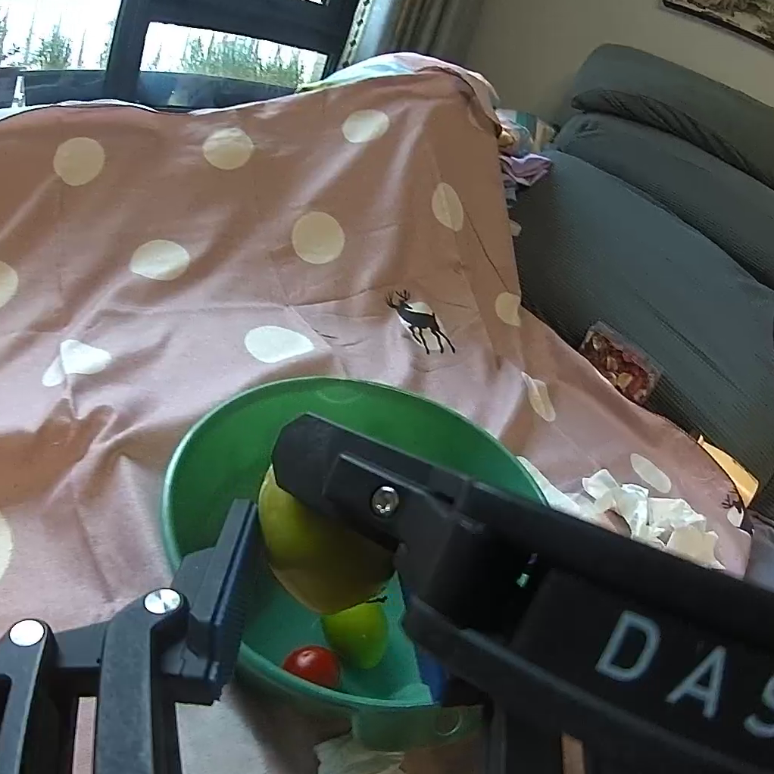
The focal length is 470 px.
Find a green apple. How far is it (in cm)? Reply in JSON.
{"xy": [326, 564], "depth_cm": 9.8}
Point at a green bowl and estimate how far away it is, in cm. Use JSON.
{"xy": [220, 462], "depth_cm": 25.5}
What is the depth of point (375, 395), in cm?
29.5
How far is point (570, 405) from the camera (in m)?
0.543
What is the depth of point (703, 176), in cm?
58.9
